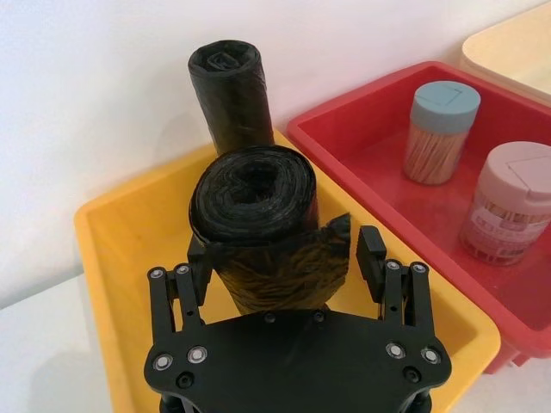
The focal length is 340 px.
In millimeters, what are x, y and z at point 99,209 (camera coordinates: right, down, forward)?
(-145, 2, 279)

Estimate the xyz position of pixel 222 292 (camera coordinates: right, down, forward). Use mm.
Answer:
(-44, 71, 282)

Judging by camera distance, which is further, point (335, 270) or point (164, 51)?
point (164, 51)

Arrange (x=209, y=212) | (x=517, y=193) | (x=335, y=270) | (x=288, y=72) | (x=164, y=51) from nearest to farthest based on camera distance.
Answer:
(x=209, y=212), (x=335, y=270), (x=517, y=193), (x=164, y=51), (x=288, y=72)

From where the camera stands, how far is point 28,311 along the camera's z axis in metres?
0.299

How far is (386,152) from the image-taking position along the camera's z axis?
37.1cm

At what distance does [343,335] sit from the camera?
0.364 feet

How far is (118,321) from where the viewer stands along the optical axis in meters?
0.206

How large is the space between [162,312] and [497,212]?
0.220 meters

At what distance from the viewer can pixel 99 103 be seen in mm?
257

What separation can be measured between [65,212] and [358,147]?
11.72 inches

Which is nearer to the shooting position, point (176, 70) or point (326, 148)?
point (176, 70)

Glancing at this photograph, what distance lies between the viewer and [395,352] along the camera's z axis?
0.106 meters

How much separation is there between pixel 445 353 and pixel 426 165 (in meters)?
0.241

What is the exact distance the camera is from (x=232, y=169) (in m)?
0.129

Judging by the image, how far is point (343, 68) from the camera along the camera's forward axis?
1.099 feet

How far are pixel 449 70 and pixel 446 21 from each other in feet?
0.215

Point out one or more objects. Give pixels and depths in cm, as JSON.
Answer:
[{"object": "garbage bag", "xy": [257, 227], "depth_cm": 10.8}]
